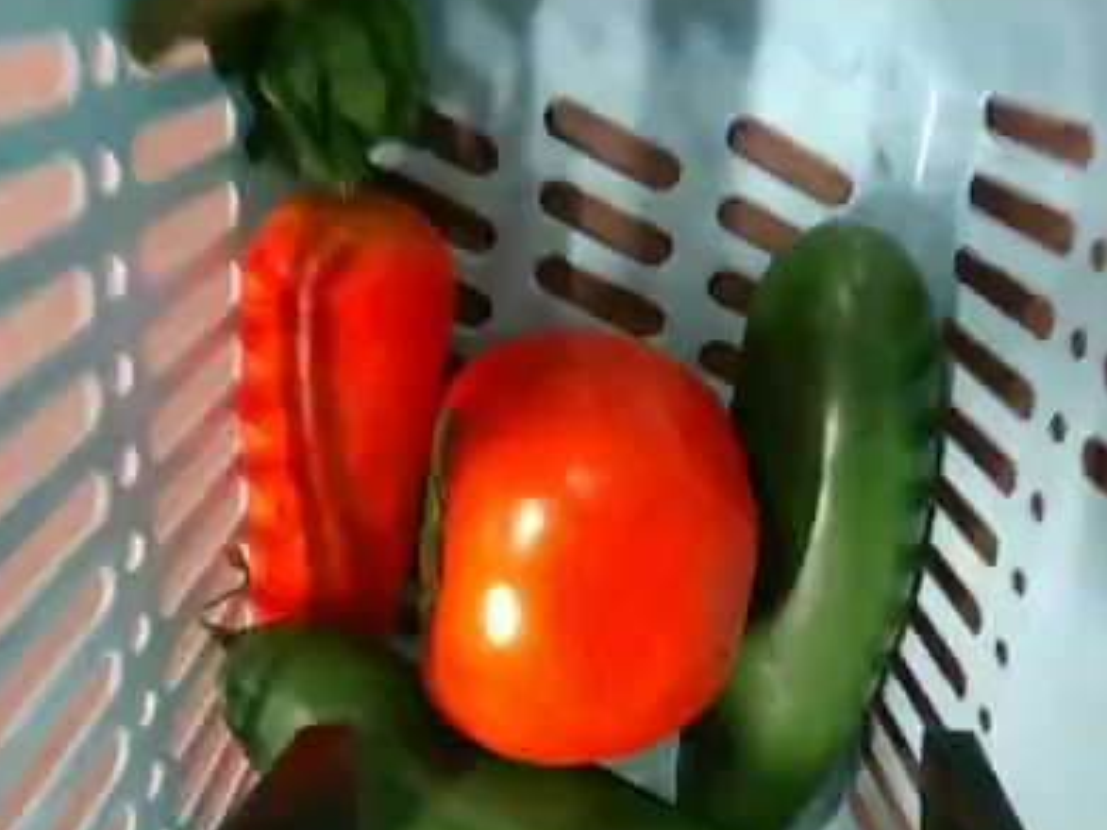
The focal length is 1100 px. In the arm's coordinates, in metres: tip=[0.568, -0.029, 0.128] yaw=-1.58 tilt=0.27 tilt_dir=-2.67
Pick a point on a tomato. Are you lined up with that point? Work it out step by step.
Tomato: at (598, 519)
Where the gripper would land: (624, 569)
Offset right in the picture ≈ -0.004 m
Offset up in the picture ≈ 0.010 m
Picture right, in the arm's axes = (cos(yaw), sin(yaw)) = (cos(-1.58), sin(-1.58)) = (-0.009, -1.000)
Picture up, in the arm's axes = (-sin(yaw), cos(yaw)) = (1.000, -0.009)
Move = offset right × picture right + offset up × picture up = -0.004 × (-0.009, -1.000) + 0.010 × (1.000, -0.009) = (0.010, 0.004) m
Goal = tip + move = (0.568, -0.029) + (0.010, 0.004) = (0.578, -0.025) m
Length of the move = √(0.010² + 0.004²) = 0.011 m
Lined up (within 0.02 m)? 0.011 < 0.02, so yes
